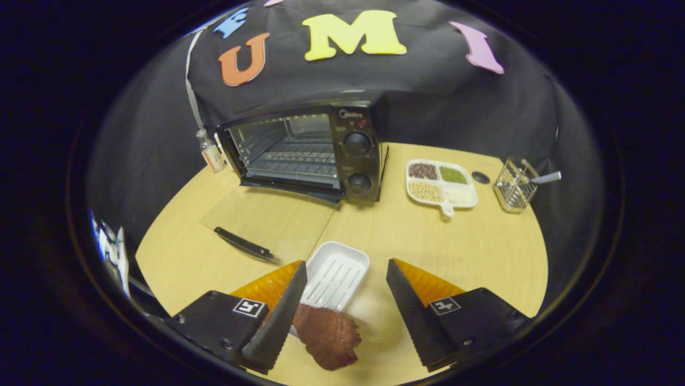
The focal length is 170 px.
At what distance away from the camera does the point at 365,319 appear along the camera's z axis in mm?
155

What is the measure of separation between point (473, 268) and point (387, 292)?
142 mm

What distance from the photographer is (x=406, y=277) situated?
10.5 centimetres

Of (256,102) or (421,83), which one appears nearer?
(421,83)

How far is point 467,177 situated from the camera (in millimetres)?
329

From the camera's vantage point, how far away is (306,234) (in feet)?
0.915

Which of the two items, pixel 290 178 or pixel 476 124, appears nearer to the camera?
pixel 290 178

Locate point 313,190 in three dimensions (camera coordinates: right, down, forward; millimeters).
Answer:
(-65, -11, 330)

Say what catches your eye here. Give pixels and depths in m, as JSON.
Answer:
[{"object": "round light-wood table", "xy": [471, 252], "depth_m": 0.209}, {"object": "orange label", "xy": [210, 151], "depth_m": 0.429}]

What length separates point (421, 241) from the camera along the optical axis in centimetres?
24.6

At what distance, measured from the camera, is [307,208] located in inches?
12.95

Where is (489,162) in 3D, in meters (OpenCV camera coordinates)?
(0.460, -0.125, 0.404)

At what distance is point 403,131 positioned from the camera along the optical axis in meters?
0.547

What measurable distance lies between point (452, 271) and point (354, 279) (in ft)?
0.473

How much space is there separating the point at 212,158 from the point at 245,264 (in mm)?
463

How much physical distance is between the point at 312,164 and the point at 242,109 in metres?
0.576

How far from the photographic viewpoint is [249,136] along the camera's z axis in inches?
13.85

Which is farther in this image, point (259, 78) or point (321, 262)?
point (259, 78)
